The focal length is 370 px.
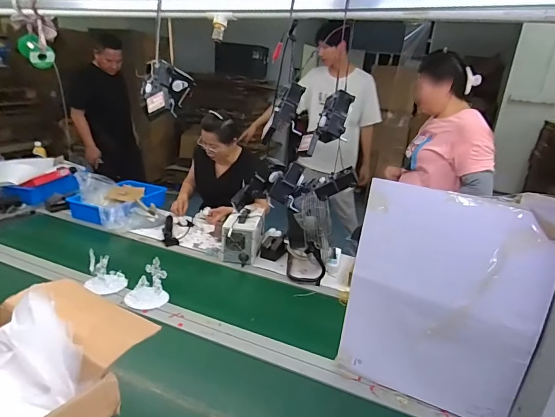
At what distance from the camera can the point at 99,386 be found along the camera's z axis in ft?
1.477

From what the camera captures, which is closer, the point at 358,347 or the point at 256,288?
the point at 358,347

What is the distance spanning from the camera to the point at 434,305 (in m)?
0.802

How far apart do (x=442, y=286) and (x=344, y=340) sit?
0.919ft

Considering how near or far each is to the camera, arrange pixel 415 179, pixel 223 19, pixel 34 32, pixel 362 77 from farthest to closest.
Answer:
pixel 362 77, pixel 415 179, pixel 34 32, pixel 223 19

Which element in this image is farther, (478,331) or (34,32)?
(34,32)

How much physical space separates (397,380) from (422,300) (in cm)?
22.5

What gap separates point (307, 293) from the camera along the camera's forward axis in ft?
4.144

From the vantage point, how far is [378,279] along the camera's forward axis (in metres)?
0.853

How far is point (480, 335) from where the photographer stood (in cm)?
76.5

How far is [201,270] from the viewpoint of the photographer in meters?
1.336

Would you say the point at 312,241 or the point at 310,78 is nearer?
the point at 312,241

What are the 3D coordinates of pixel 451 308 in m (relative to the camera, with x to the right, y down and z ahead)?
(0.368, 0.212, 0.782)

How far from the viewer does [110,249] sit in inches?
62.22

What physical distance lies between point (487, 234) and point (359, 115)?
6.310ft

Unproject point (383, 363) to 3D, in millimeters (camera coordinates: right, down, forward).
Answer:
(255, 375, 892)

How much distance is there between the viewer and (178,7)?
35.29 inches

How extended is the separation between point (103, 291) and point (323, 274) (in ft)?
2.407

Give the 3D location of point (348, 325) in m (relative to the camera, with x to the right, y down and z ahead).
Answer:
(0.177, 0.289, 0.914)

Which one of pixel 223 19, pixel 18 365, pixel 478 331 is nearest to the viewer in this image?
pixel 18 365

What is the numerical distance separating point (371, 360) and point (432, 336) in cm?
16.3

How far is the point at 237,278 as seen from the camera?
132.3 centimetres

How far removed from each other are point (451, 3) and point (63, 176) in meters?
1.892
